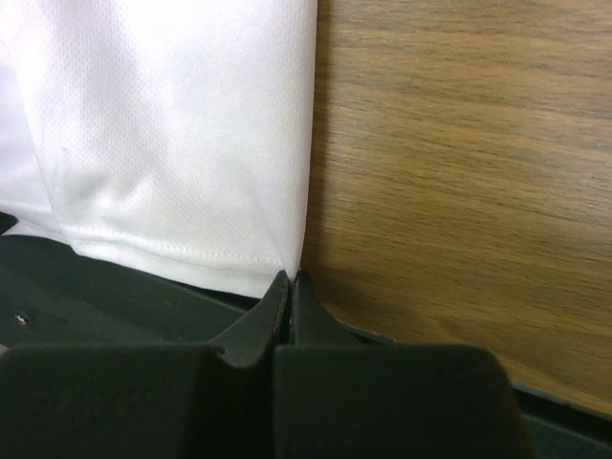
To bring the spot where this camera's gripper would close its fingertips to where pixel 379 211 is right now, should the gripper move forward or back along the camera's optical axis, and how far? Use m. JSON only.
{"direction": "back", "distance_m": 0.022}

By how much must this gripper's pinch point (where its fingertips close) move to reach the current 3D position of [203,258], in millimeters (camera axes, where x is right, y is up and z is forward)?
(-37, 9, 3)

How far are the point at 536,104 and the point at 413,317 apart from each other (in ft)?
0.266

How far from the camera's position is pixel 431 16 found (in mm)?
98

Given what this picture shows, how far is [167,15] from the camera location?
0.119 meters

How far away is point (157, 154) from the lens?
13.9cm

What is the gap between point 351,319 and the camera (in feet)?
0.499

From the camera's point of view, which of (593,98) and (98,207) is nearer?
(593,98)

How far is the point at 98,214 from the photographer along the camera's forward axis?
0.155 meters

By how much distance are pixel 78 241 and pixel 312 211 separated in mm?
108

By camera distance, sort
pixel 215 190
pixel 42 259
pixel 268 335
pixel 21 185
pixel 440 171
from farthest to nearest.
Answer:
pixel 42 259 > pixel 21 185 > pixel 215 190 > pixel 440 171 > pixel 268 335

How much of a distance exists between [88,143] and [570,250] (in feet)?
0.549

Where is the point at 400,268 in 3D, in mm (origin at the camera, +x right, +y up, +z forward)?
(32, -13, 133)

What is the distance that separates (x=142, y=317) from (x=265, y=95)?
0.491ft

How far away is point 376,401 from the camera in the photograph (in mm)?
31

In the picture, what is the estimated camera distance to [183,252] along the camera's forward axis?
0.153 meters

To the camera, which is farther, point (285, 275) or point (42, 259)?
point (42, 259)

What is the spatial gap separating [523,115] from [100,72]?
137mm

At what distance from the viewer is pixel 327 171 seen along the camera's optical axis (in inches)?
5.04

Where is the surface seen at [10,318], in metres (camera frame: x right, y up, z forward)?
(-0.216, -0.064, 0.270)

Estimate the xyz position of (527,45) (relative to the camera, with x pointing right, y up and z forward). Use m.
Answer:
(0.055, 0.046, 0.093)

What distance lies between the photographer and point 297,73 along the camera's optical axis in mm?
112

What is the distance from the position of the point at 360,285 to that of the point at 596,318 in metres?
0.075

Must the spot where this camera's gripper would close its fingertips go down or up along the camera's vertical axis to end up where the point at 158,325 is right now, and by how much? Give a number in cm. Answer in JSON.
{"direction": "down", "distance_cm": 3.2}

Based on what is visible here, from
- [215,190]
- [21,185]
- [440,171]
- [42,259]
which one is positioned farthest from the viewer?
[42,259]

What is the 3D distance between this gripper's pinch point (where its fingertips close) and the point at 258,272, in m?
0.014

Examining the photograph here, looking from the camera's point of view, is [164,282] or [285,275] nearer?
[285,275]
